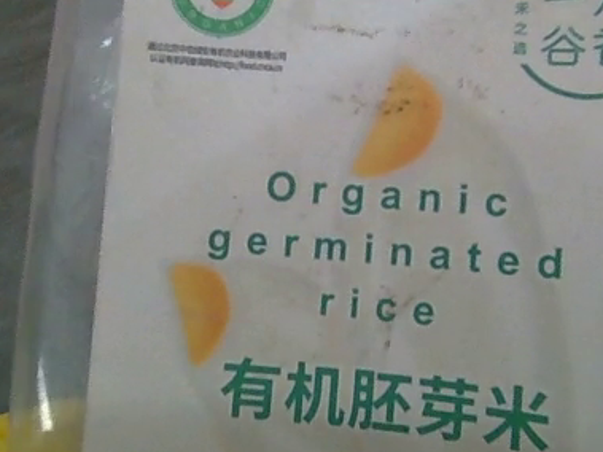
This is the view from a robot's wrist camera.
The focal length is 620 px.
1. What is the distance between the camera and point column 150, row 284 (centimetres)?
6.4 cm
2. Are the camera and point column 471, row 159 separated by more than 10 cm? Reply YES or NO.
NO
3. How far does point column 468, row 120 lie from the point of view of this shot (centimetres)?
6.1 cm
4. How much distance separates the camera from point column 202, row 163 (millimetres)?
64 mm
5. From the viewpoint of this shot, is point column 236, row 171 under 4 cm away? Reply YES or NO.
NO
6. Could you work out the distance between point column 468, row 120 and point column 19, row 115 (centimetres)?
51.1 cm
